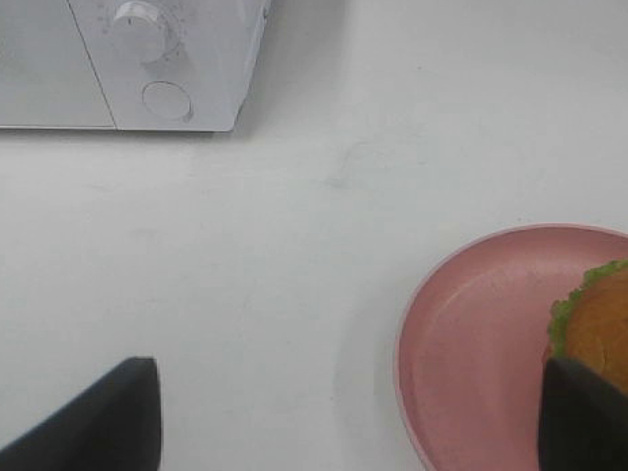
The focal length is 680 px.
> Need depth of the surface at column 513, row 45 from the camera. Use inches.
23.7
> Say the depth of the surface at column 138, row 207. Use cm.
50.1
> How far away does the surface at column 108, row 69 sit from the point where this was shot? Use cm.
49.4
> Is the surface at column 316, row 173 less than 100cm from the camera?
Yes
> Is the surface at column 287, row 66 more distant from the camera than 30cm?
Yes
